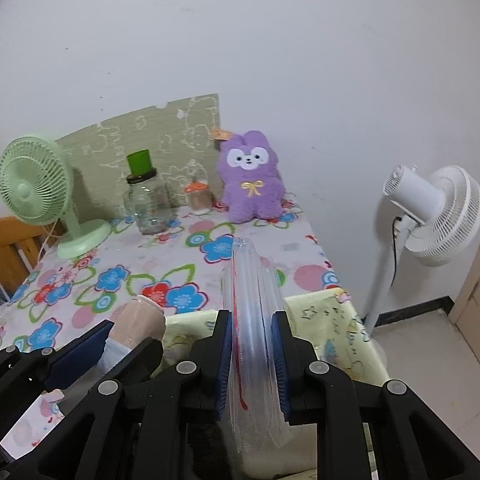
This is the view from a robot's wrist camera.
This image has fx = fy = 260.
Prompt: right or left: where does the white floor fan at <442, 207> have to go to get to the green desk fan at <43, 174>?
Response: left

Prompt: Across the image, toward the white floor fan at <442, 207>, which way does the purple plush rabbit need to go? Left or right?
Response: right

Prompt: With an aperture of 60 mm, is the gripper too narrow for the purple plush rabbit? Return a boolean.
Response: true

